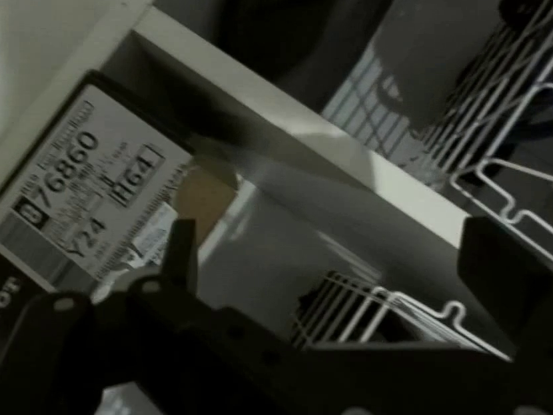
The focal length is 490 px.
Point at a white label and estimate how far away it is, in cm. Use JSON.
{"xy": [80, 197], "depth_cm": 25.9}
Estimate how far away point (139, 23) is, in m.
0.283
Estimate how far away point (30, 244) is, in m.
0.259
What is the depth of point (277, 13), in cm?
35.5
